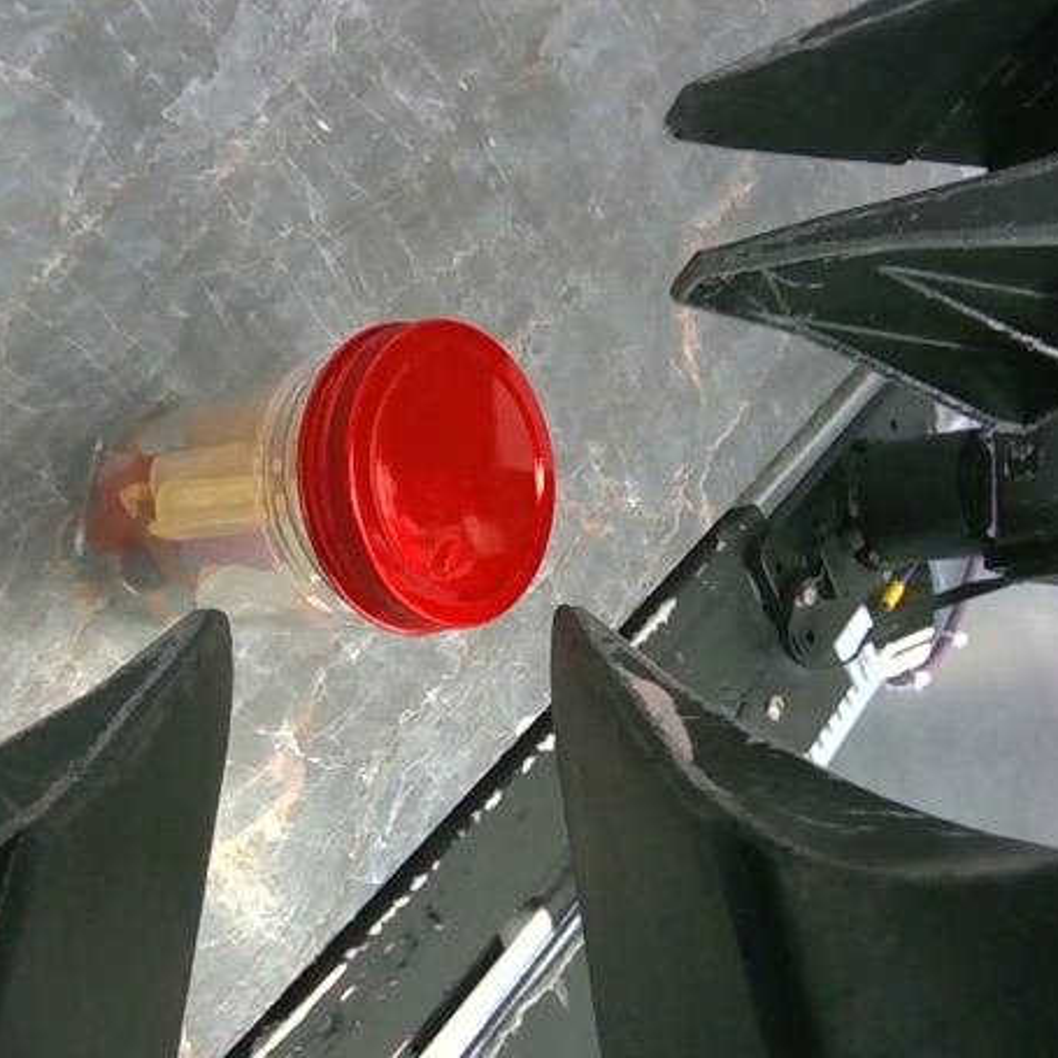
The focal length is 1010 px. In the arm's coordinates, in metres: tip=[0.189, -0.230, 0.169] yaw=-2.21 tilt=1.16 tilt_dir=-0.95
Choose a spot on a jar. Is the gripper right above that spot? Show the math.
Jar: pixel (324, 498)
Going straight down, the gripper lands at: (63, 655)
Offset right in the picture ≈ 0.009 m
Offset up in the picture ≈ 0.025 m
Picture right, in the arm's axes = (cos(yaw), sin(yaw)) = (cos(-2.21), sin(-2.21)) = (-0.597, -0.803)
Picture up, in the arm's axes = (-sin(yaw), cos(yaw)) = (0.803, -0.597)
Move = offset right · picture right + offset up · picture up = 0.009 · (-0.597, -0.803) + 0.025 · (0.803, -0.597) = (0.015, -0.022) m
Goal = tip + move = (0.189, -0.230) + (0.015, -0.022) = (0.204, -0.252) m
Distance to move = √(0.015² + (-0.022)²) = 0.027 m
Lined up (within 0.02 m)? 0.027 ≥ 0.02, so no
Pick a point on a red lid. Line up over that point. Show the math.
Red lid: pixel (429, 454)
Going straight down, the gripper lands at: (63, 655)
Offset right in the picture ≈ 0.031 m
Offset up in the picture ≈ 0.035 m
Picture right, in the arm's axes = (cos(yaw), sin(yaw)) = (cos(-2.21), sin(-2.21)) = (-0.597, -0.803)
Picture up, in the arm's axes = (-sin(yaw), cos(yaw)) = (0.803, -0.597)
Move = offset right · picture right + offset up · picture up = 0.031 · (-0.597, -0.803) + 0.035 · (0.803, -0.597) = (0.010, -0.046) m
Goal = tip + move = (0.189, -0.230) + (0.010, -0.046) = (0.199, -0.276) m
Distance to move = √(0.010² + (-0.046)²) = 0.047 m
Already lined up (within 0.02 m)? 0.047 ≥ 0.02, so no
